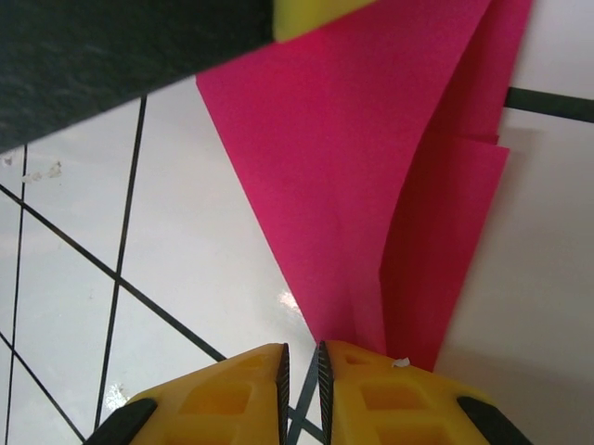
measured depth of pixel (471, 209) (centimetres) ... 8
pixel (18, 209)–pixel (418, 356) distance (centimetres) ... 23
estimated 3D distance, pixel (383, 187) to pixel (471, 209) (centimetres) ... 2
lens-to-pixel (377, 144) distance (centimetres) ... 9
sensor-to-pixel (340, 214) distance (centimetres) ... 9
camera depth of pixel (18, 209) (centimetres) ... 21
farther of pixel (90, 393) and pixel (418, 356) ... pixel (90, 393)
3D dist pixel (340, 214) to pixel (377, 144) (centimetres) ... 2
